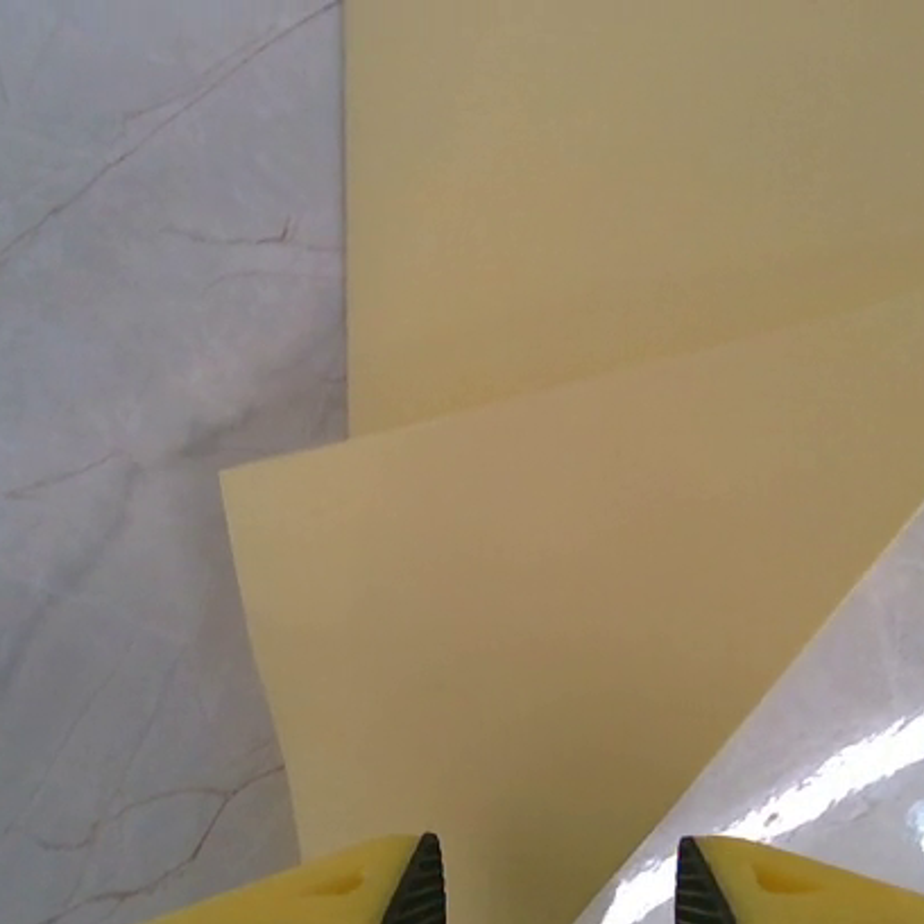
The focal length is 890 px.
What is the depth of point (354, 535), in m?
0.129
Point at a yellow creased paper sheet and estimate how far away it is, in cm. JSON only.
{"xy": [707, 270], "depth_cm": 14.1}
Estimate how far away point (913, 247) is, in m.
0.147
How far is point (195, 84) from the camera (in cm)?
12.9
